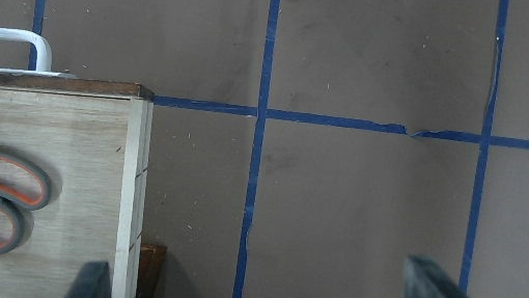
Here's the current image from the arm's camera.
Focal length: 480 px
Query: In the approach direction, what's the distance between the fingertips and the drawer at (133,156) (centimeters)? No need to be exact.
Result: around 18cm
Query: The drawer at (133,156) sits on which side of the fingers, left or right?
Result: left
